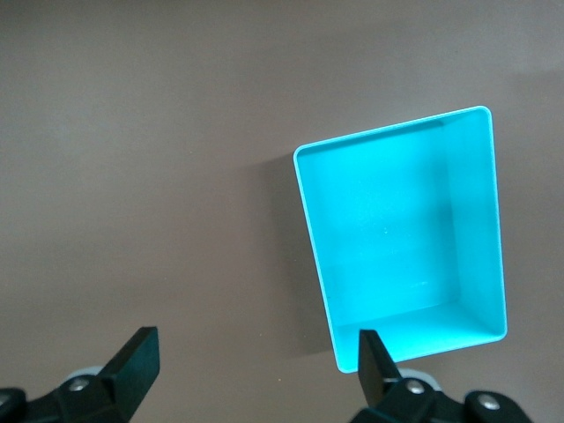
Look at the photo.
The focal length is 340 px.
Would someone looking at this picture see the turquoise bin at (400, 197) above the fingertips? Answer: yes
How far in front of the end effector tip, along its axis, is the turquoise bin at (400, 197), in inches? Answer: 14.3 in
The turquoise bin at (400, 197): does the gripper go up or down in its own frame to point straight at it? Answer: up
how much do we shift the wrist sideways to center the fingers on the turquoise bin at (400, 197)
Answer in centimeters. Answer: 19.3 cm to the right
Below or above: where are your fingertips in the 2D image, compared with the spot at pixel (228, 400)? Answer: above
